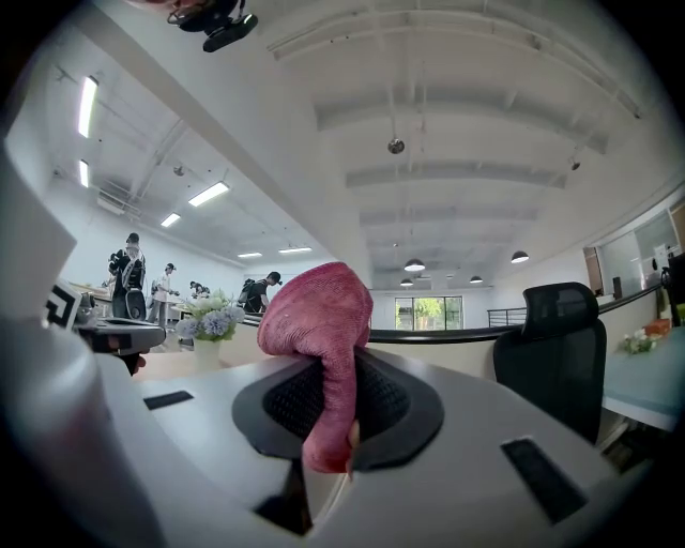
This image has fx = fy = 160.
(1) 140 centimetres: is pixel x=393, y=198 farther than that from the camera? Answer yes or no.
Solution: yes
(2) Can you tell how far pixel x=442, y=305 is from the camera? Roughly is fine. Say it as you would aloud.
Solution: five hundred eighty-eight centimetres
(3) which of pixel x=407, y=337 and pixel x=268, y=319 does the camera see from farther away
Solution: pixel x=407, y=337
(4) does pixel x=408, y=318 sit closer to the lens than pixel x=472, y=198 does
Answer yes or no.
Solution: no
